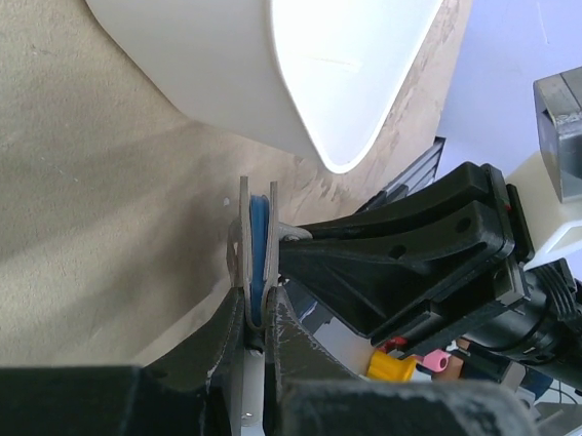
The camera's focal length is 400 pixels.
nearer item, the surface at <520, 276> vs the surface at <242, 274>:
surface at <242, 274>
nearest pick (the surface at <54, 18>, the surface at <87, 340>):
surface at <54, 18>
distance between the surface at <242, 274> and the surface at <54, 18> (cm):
10.1
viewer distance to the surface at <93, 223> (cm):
15.8
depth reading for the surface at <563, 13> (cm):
55.2
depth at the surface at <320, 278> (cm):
22.9
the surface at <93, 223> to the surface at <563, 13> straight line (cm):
65.8
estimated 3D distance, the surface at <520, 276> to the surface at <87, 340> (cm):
19.3
